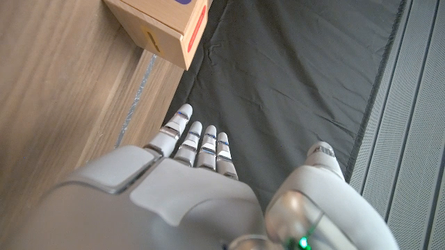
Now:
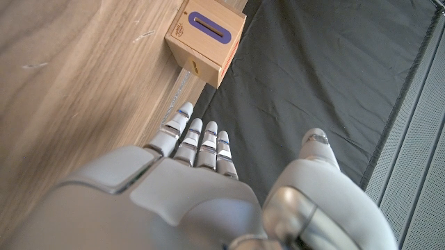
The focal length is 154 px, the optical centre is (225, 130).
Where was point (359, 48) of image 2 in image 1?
[337, 28]
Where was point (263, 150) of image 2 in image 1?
[250, 141]
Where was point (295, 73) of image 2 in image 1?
[277, 58]
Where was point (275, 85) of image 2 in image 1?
[257, 71]
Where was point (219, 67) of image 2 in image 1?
[180, 35]
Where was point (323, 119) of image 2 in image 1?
[308, 103]
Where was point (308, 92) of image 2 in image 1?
[291, 77]
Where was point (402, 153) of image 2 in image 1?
[382, 131]
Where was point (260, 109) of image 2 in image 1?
[243, 98]
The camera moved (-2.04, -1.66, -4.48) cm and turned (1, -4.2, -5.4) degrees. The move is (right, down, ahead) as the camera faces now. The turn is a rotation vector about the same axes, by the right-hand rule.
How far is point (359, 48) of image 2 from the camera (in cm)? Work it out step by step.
Match in image 1: (337, 28)
Lens distortion: small, but non-square pixels can throw off triangulation
Estimated depth ≈ 73.4 cm
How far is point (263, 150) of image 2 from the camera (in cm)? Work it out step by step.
Match in image 1: (250, 141)
Lens distortion: small
Without the rotation = (250, 141) rotated by (-1, 4.2, 5.4) degrees = (260, 147)
Disparity in x = 260 − 263 = -3 px, too small to triangulate
Estimated depth ≈ 67.7 cm
